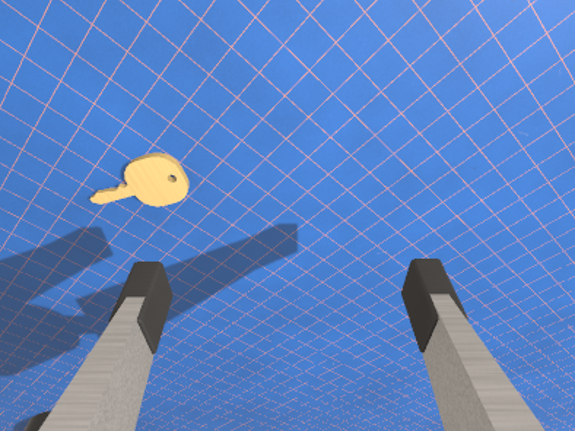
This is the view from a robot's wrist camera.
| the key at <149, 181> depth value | 0.151 m. |
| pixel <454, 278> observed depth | 0.205 m. |
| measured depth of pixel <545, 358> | 0.267 m. |
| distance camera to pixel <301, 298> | 0.213 m. |
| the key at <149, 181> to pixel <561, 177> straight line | 0.186 m. |
